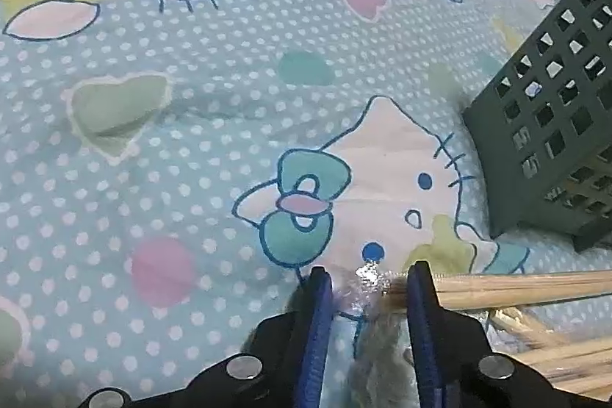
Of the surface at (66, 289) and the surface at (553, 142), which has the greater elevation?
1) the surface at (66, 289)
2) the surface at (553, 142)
2) the surface at (553, 142)
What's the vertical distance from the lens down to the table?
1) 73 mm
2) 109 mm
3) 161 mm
2) 109 mm
